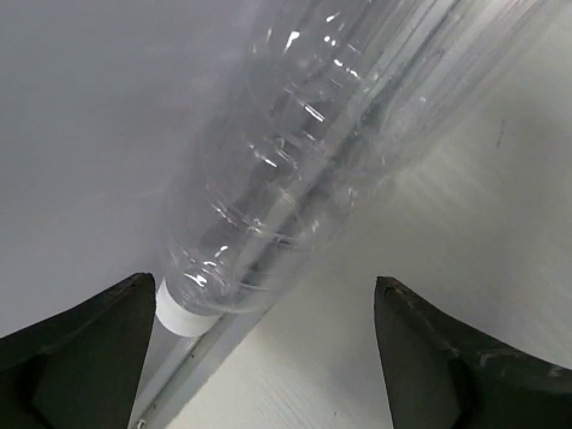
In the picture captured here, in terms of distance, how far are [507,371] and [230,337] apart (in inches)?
6.85

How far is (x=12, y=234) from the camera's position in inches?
5.90

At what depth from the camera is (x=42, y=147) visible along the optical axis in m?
0.13

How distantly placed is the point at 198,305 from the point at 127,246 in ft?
0.13

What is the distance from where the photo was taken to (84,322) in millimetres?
100

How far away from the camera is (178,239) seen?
19.9 centimetres

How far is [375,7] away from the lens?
0.16 meters

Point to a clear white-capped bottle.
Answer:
(361, 120)

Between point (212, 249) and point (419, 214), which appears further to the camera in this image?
point (212, 249)

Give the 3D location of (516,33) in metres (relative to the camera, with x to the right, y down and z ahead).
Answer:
(0.063, -0.050, 0.131)

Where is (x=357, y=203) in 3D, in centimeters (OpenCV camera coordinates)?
(2.6, -0.4, 17.2)

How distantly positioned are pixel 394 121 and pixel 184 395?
0.649 ft

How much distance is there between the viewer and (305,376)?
0.672 ft

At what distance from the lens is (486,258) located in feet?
0.49

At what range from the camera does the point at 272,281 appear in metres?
0.20

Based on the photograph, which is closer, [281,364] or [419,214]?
[419,214]

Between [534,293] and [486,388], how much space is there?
8.9cm

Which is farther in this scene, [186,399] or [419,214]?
[186,399]
